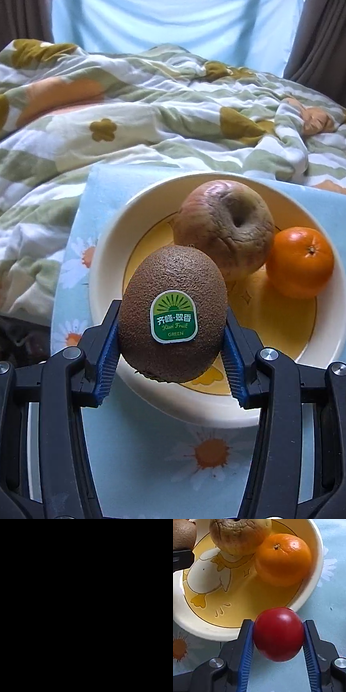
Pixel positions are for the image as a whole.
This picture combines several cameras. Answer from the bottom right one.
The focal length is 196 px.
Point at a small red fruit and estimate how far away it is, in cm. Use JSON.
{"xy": [278, 633], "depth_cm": 10.5}
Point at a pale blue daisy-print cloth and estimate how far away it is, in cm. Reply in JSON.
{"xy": [339, 557], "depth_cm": 23.4}
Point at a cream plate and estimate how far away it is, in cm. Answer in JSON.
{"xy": [307, 531], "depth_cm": 22.4}
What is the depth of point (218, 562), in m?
0.247
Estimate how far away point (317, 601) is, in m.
0.210
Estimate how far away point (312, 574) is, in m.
0.188
